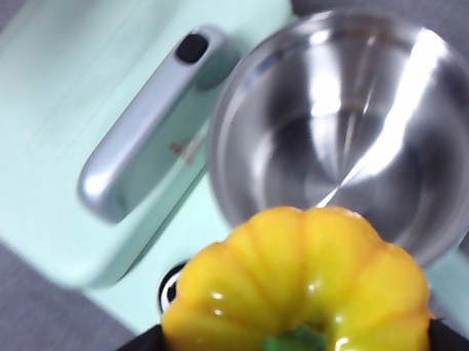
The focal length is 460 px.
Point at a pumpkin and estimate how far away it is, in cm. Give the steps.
Position in the image: (297, 337)
Edge pixels: (167, 340), (427, 340)
Span in the image = 427 - 167 = 260 px
Actual span ≈ 6.2 cm
Distance from the camera = focal length · actual span / span in the image = 460 · 6.2 / 260 = 11.0 cm
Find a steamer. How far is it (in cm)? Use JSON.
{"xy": [354, 128], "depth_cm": 32.7}
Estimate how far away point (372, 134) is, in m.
0.324
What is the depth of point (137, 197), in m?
0.307
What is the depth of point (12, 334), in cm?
38.5
